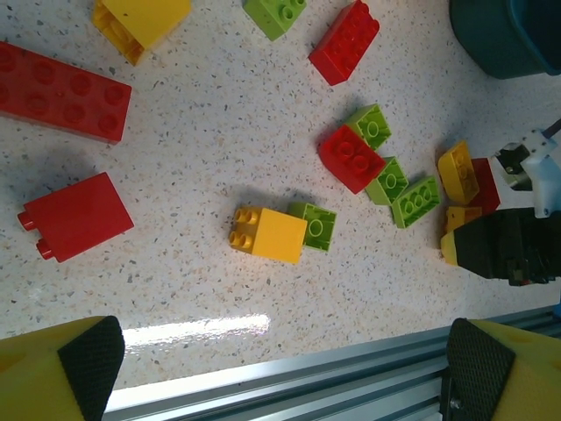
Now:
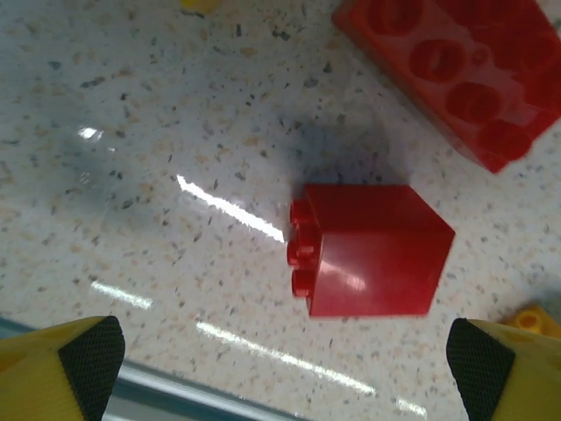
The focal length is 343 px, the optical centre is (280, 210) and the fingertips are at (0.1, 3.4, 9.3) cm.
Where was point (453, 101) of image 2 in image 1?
[64, 116]
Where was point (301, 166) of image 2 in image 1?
[20, 193]
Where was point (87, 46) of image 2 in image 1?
out of view
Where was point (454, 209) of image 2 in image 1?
[138, 175]
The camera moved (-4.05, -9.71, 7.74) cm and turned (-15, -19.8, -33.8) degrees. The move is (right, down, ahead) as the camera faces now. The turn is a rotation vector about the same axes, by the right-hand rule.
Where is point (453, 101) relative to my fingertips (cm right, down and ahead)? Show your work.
Same point in image 1: (64, 116)
Lens distortion: small
Corrected for the turn = (64, 116) rotated by (15, 19.8, 33.8) degrees = (293, -47)
Disparity in x = 293 - 453 = -160 px
Pixels from centre = 293 - 280 = 13 px
Depth = (focal length · move right - pixels from centre · move ahead) / disparity = (343 · (-4.05) - 13 · 7.74) / (-160) = (-1389.15 - 100.62) / (-160) = -1489.77 / (-160) = 9.3 cm
Right of the camera = (x - centre x) · depth / focal length = (453 - 280) · 9.3 / 343 = 4.7 cm
Down from the camera = (y - centre y) · depth / focal length = (101 - 210) · 9.3 / 343 = -3.0 cm
From the fingertips = (right, down, depth) - fingertips = (4.7, -3.0, 9.3) - (0.1, 3.4, 9.3) = (4.6, -6.4, 0.0) cm
Between the fingers? no
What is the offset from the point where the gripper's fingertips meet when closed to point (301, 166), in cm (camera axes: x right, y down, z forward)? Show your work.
Same point in image 1: (20, 193)
Lens distortion: small
Corrected for the turn = (20, 193) rotated by (15, 19.8, 33.8) degrees = (224, 12)
Disparity in y = 12 - 166 = -154 px
Pixels from centre = 12 - 210 = -198 px
Depth = (focal length · move down - pixels from centre · move ahead) / disparity = (343 · (-9.71) - (-198) · 7.74) / (-154) = (-3330.53 - (-1532.52)) / (-154) = -1798.01 / (-154) = 11.7 cm
Right of the camera = (x - centre x) · depth / focal length = (301 - 280) · 11.7 / 343 = 0.7 cm
Down from the camera = (y - centre y) · depth / focal length = (166 - 210) · 11.7 / 343 = -1.5 cm
From the fingertips = (right, down, depth) - fingertips = (0.7, -1.5, 11.7) - (0.1, 3.4, 9.3) = (0.6, -4.9, 2.4) cm
Between the fingers? no
